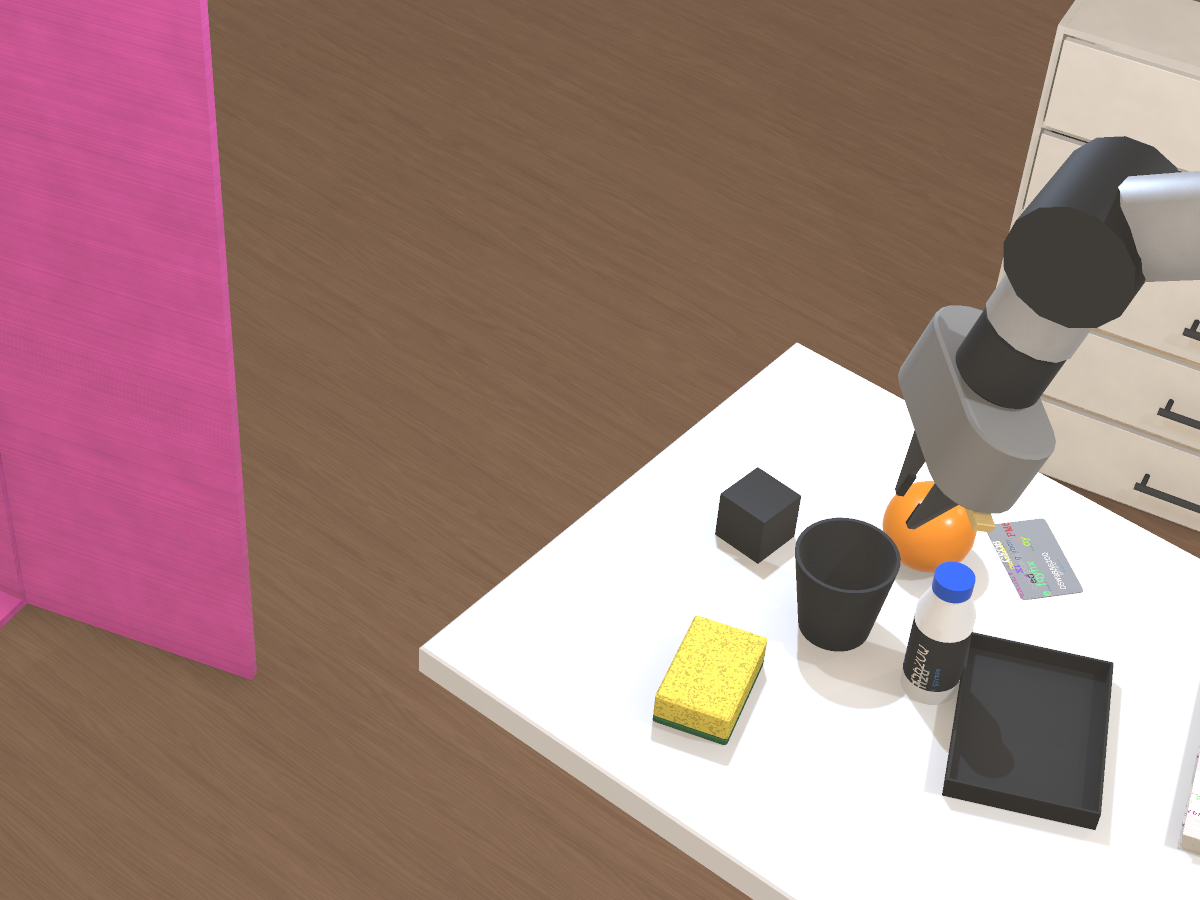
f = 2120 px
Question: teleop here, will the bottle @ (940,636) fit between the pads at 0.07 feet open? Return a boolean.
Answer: false

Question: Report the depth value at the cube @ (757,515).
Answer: 5.5 feet

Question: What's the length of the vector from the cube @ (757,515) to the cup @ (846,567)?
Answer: 0.3 feet

